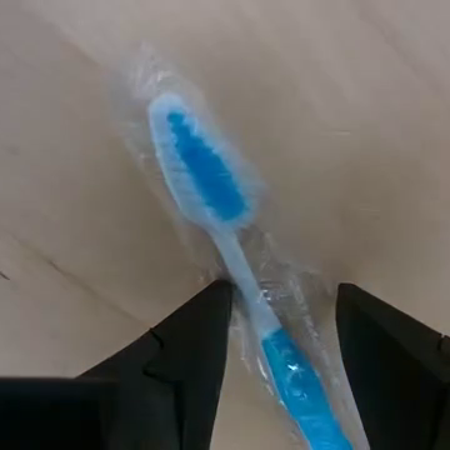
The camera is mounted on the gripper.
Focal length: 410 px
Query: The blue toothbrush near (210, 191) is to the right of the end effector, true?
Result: no
